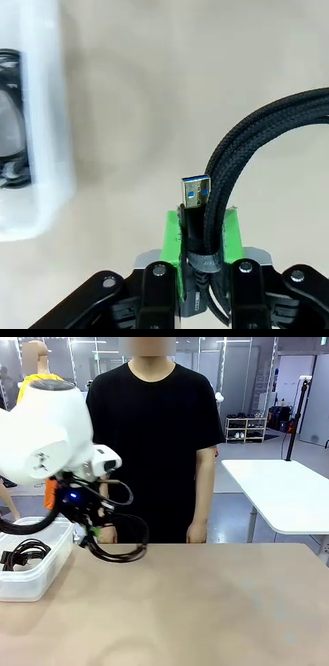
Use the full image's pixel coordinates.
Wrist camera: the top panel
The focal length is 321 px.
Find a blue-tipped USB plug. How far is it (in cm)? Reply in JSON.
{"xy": [196, 191], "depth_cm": 13.7}
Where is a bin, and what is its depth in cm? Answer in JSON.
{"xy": [37, 49], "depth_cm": 28.2}
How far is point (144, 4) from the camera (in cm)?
36.8
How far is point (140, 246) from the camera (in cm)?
39.1
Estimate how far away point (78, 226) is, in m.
0.392
